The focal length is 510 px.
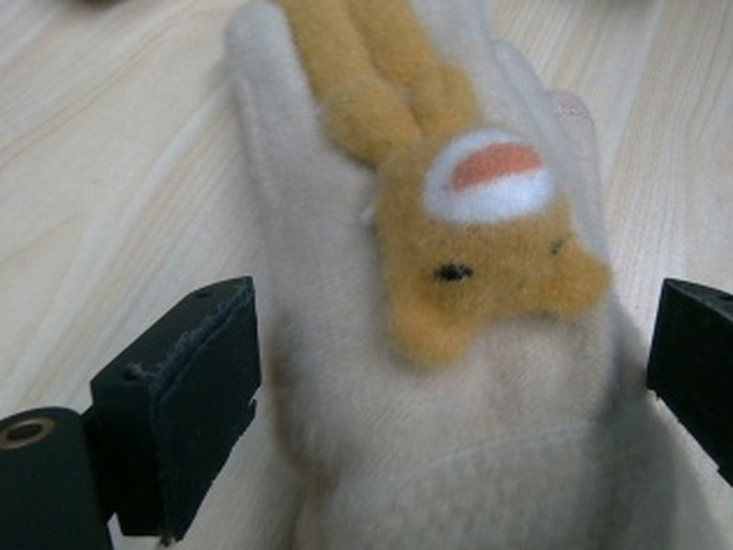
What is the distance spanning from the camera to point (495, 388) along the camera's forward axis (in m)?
0.079

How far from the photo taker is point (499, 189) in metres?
0.086

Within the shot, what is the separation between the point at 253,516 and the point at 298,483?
0.012 m

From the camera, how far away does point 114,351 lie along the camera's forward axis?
5.18 inches

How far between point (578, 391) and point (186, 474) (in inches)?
2.39

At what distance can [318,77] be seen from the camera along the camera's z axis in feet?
0.425

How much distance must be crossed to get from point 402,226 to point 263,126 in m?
0.059

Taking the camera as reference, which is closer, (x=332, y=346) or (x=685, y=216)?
(x=332, y=346)

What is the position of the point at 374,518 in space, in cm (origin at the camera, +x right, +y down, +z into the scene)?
(0.1, 3.6, 7.5)

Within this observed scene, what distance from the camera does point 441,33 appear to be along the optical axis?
0.122 meters

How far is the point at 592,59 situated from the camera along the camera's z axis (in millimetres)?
172

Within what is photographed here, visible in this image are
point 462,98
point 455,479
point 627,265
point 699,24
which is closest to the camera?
point 455,479

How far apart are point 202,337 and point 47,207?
3.91 inches

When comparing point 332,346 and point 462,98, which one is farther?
point 462,98

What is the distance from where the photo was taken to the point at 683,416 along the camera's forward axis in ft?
0.277

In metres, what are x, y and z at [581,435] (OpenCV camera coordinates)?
(0.035, 0.026, 0.079)

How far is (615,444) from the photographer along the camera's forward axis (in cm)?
8.1
